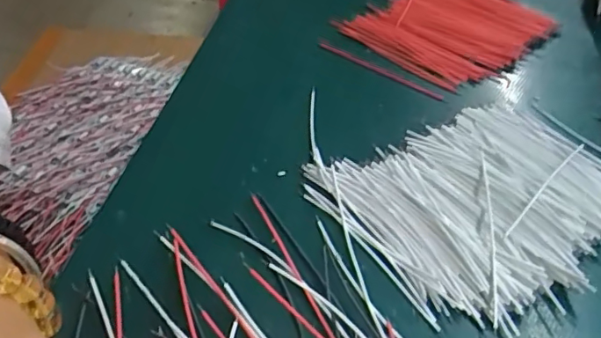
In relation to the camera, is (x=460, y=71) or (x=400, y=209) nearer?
(x=400, y=209)

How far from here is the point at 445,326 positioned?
0.667ft

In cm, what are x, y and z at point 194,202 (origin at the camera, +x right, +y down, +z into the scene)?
(-4.5, 1.4, 24.1)

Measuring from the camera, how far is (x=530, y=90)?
300 millimetres

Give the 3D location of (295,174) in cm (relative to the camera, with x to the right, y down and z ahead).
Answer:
(-0.2, 0.3, 25.4)

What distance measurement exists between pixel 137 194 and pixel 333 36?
16.0cm

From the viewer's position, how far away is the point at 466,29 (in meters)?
0.335

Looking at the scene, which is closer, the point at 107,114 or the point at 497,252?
the point at 497,252

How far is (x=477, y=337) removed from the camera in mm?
200

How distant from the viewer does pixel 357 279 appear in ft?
0.709

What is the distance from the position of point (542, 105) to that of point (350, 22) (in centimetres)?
12.8

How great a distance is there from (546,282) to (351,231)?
78mm

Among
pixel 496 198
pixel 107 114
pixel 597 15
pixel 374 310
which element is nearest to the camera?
pixel 374 310

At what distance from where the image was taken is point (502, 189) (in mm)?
235

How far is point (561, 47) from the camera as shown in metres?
0.332

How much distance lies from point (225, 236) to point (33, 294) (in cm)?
7.4

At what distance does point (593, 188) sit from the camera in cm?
23.8

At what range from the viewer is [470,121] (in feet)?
0.879

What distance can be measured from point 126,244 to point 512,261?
14.9 cm

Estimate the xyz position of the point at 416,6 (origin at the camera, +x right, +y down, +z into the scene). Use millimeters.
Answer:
(77, -107, 359)

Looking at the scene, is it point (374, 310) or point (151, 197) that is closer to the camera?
point (374, 310)

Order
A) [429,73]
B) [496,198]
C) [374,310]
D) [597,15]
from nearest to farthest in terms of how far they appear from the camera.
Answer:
[374,310] → [496,198] → [429,73] → [597,15]

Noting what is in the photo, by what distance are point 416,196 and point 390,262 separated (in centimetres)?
3.4
